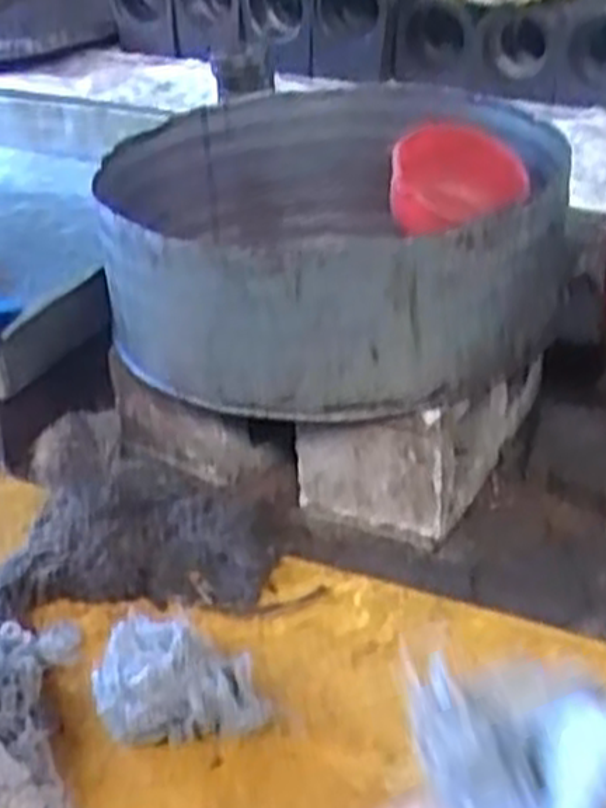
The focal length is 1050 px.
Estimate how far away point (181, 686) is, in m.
0.980
